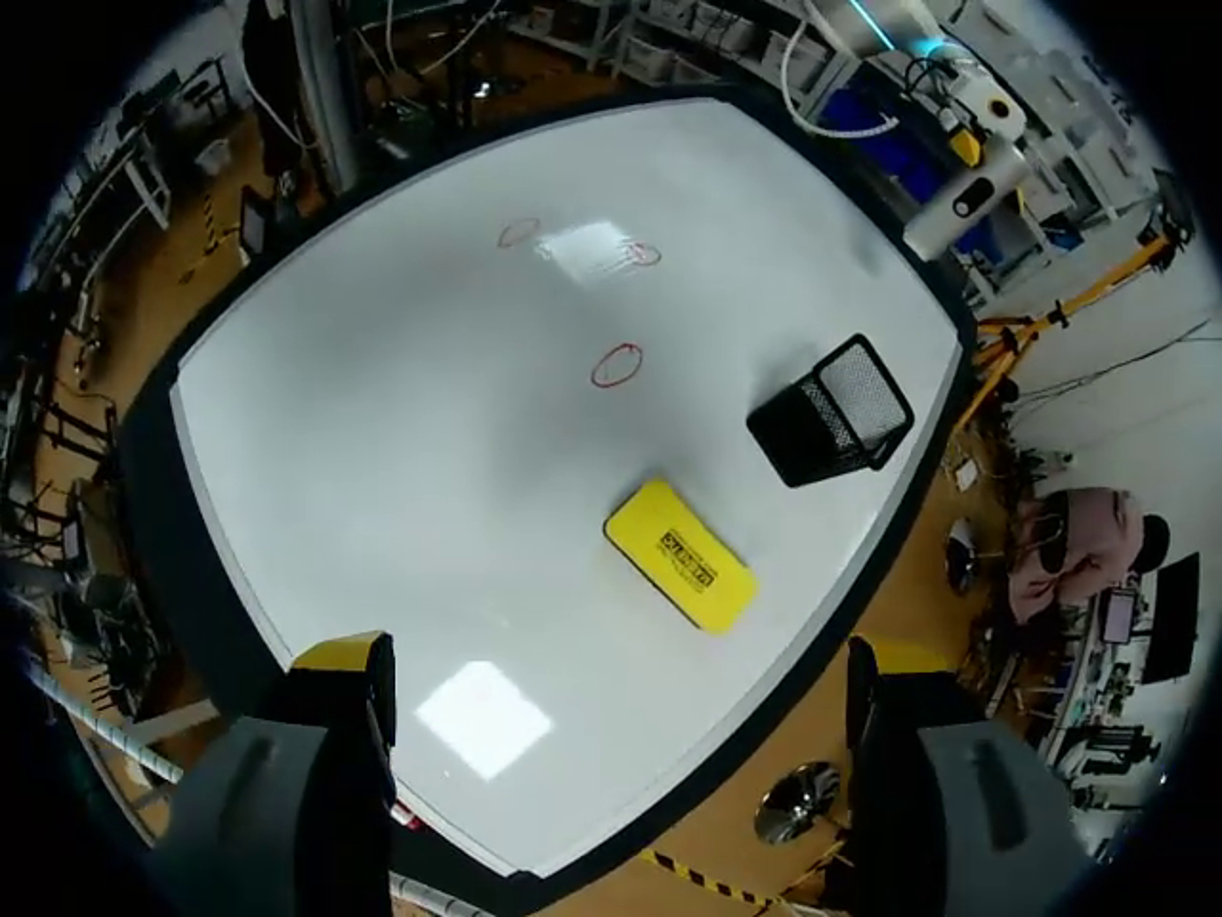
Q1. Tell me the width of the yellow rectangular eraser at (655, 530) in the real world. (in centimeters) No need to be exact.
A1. 5 cm

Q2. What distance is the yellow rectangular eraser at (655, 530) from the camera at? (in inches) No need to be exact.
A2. 10 in

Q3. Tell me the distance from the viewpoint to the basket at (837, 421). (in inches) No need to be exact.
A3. 9 in

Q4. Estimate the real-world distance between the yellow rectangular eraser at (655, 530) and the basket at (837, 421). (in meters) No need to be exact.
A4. 0.13 m

